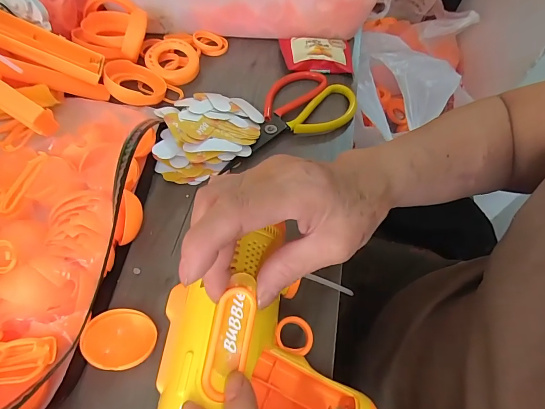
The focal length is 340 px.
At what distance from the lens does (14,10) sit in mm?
291

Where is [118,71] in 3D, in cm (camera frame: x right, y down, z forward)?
(-15.9, -13.8, 35.1)

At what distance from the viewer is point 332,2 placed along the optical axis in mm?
370

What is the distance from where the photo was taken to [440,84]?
51.6cm

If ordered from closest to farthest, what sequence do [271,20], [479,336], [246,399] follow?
[246,399], [479,336], [271,20]

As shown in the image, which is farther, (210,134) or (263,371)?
(210,134)

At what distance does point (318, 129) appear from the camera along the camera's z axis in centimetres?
33.8

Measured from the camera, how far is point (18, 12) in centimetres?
29.2

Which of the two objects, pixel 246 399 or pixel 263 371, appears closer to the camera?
pixel 246 399

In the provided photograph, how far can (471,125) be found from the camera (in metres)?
0.272

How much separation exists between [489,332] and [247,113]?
27.0cm

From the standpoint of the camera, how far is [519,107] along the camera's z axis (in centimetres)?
27.6

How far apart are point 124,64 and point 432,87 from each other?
0.430m

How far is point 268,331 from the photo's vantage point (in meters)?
0.196

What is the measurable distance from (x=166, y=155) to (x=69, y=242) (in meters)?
0.105

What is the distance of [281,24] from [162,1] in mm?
135

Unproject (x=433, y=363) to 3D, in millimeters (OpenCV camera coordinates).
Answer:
(113, 111, 237)

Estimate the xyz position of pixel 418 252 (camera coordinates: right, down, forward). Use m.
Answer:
(0.181, 0.059, 0.420)

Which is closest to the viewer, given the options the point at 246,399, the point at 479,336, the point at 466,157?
the point at 246,399

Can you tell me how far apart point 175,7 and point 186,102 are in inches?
5.14

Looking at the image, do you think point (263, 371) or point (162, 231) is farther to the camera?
point (162, 231)

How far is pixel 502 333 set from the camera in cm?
17.6

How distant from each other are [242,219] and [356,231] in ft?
0.214
